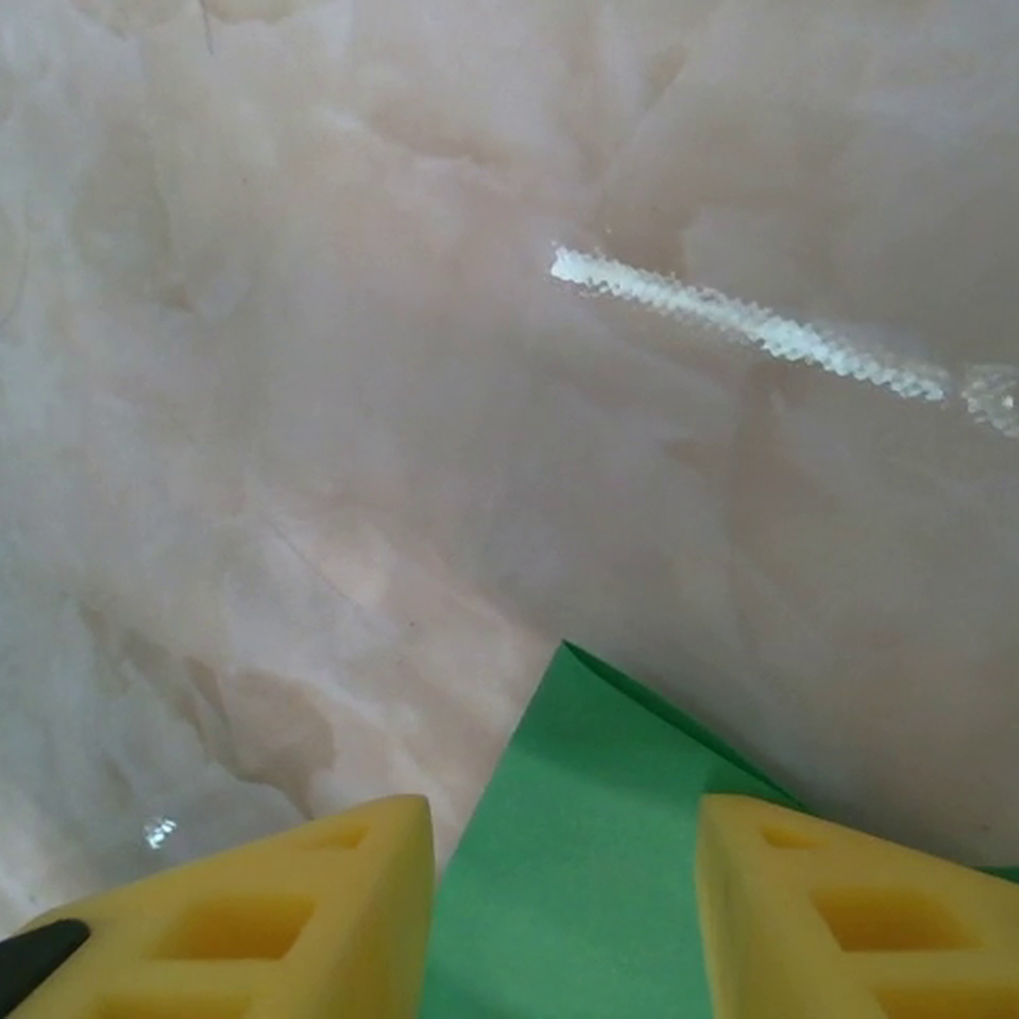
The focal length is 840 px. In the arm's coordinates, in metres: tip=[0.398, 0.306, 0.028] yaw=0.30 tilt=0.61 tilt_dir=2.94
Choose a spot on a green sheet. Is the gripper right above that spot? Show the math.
Green sheet: pixel (567, 903)
Where the gripper would land: (634, 772)
Offset right in the picture ~ -0.011 m
Offset up in the picture ~ -0.023 m
Picture right, in the arm's axes = (cos(yaw), sin(yaw)) = (cos(0.30), sin(0.30)) = (0.955, 0.296)
Picture up, in the arm's axes = (-sin(yaw), cos(yaw)) = (-0.296, 0.955)
Move = offset right * picture right + offset up * picture up = -0.011 * (0.955, 0.296) + (-0.023) * (-0.296, 0.955) = (-0.004, -0.025) m
Goal = tip + move = (0.398, 0.306) + (-0.004, -0.025) = (0.394, 0.281) m
Distance to move = sqrt((-0.004)**2 + (-0.025)**2) = 0.025 m
Lined up (within 0.02 m)? 0.025 >= 0.02, so no
